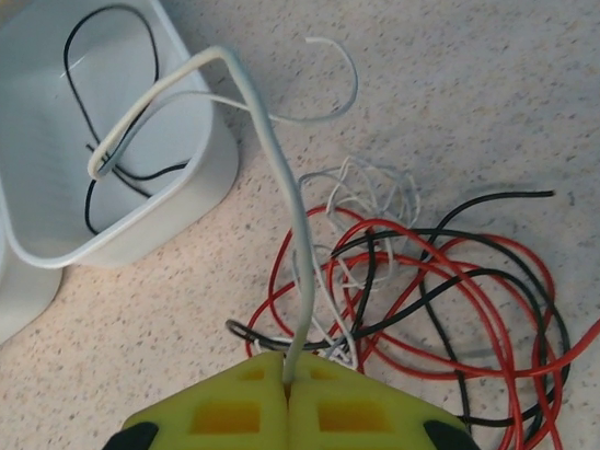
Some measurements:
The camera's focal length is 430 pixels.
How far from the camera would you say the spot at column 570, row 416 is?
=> 20.8 centimeters.
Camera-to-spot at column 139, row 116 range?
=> 34.8 centimeters.
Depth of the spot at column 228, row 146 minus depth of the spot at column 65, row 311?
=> -4.5 centimeters.
